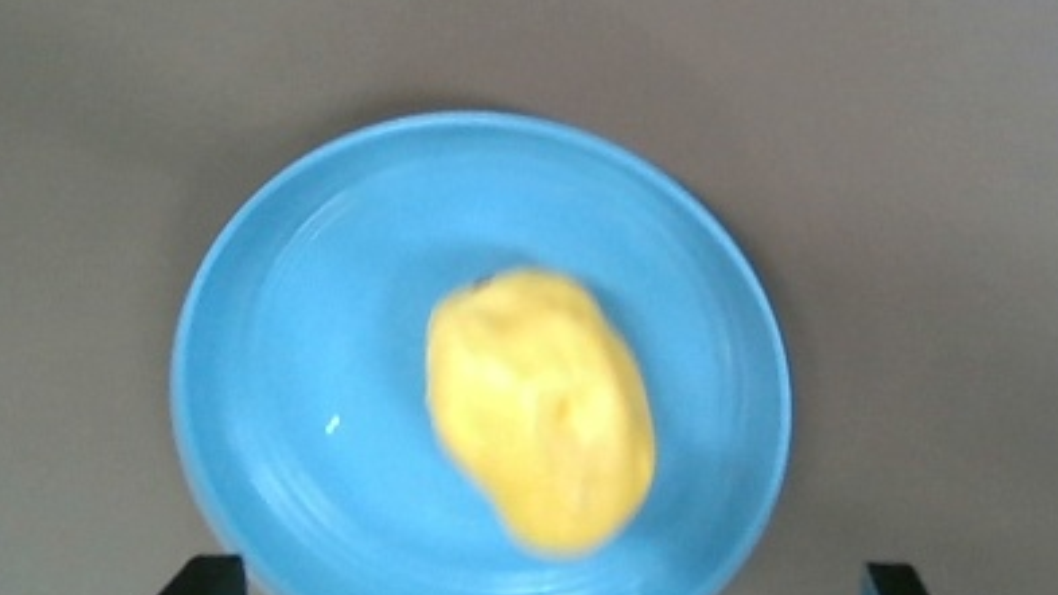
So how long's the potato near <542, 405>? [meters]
Roughly 0.087 meters
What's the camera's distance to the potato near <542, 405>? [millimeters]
Roughly 293 millimeters
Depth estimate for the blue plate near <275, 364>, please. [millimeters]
Roughly 345 millimeters
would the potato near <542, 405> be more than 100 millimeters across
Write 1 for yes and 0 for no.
0
